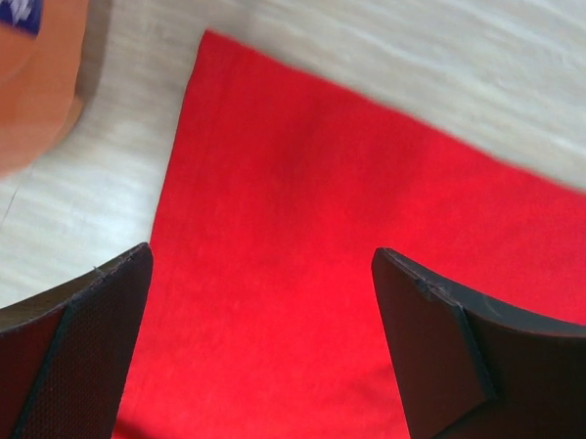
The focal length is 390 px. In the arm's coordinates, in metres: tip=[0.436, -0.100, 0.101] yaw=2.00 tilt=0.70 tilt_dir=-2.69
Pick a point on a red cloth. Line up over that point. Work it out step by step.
Red cloth: pixel (295, 177)
Where the gripper would land: (268, 215)
Offset right in the picture ≈ 0.016 m
Offset up in the picture ≈ 0.023 m
Picture right, in the arm's axes = (cos(yaw), sin(yaw)) = (cos(2.00), sin(2.00)) = (-0.416, 0.909)
Picture up, in the arm's axes = (-sin(yaw), cos(yaw)) = (-0.909, -0.416)
Move = offset right * picture right + offset up * picture up = 0.016 * (-0.416, 0.909) + 0.023 * (-0.909, -0.416) = (-0.028, 0.005) m
New position = tip + move = (0.436, -0.100) + (-0.028, 0.005) = (0.408, -0.095) m
Distance to move = sqrt((-0.028)^2 + 0.005^2) = 0.028 m
Already lined up (within 0.02 m)? 0.028 >= 0.02, so no
